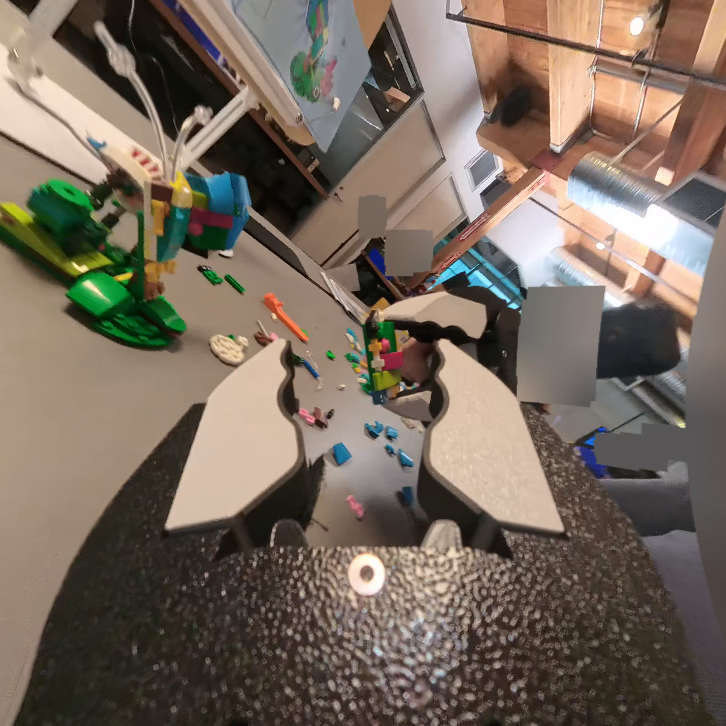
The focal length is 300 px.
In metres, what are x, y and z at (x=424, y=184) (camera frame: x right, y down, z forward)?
(0.919, -2.665, 4.553)

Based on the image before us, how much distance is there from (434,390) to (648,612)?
0.066 m

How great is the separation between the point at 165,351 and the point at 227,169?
171.9 cm

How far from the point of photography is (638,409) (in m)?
4.705

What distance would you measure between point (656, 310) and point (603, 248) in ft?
17.003

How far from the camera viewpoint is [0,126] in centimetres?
20.3

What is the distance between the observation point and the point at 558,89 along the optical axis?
292.5cm

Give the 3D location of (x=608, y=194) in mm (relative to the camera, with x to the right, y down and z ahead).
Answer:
(2085, -1428, 2582)

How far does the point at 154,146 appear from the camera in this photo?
41.7 centimetres

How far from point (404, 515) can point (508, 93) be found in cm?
554.2

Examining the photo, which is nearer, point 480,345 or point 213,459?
point 213,459

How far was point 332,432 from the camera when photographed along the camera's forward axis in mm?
293

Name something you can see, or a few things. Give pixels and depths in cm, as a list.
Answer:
- worktop (98, 393): 14.3 cm

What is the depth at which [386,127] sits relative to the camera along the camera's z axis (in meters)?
3.771

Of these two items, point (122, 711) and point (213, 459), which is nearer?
point (122, 711)

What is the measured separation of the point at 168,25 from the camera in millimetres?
1114

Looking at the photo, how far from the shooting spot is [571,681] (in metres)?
0.040
